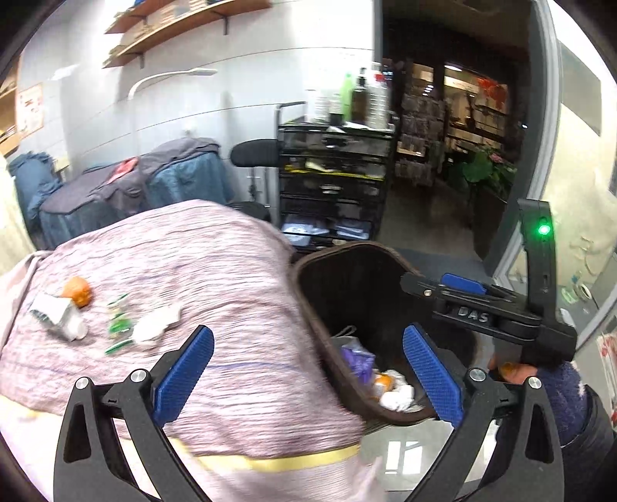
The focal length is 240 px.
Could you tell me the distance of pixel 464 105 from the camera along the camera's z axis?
106.81 inches

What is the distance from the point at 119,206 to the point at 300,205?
0.674 meters

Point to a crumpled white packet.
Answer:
[58, 315]

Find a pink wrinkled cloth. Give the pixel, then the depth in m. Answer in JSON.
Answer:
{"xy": [216, 270], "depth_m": 0.275}

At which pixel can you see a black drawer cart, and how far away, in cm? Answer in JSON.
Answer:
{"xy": [332, 174], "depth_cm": 67.2}

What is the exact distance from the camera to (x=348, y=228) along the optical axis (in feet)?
2.624

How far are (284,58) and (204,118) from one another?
0.561 meters

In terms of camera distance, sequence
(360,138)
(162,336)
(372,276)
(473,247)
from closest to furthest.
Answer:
1. (162,336)
2. (372,276)
3. (360,138)
4. (473,247)

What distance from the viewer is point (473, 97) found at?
257.0 centimetres

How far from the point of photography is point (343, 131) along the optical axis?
0.587m

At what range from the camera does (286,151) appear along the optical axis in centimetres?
66.0

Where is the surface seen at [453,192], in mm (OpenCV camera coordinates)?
(1881, -875, 2605)

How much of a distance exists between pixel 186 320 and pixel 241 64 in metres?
1.234

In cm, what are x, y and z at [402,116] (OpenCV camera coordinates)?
(103.5, -160.7, 217.0)

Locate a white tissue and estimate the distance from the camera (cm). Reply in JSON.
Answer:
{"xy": [154, 324], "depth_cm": 23.6}

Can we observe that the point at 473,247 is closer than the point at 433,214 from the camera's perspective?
Yes

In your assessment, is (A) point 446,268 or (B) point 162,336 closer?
(B) point 162,336

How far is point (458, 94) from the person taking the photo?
103.76 inches

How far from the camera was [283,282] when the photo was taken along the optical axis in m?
0.308

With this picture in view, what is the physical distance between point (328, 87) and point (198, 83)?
0.858 metres

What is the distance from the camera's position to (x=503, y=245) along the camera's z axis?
114.0cm

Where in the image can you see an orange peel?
(79, 292)
